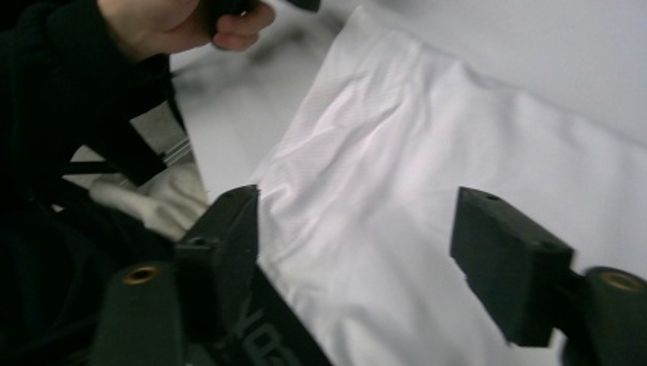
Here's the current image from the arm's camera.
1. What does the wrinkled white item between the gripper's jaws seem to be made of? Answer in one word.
Fabric
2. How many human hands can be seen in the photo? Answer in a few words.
Just one hand
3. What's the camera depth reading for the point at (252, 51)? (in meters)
0.324
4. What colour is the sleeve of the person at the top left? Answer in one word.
Black
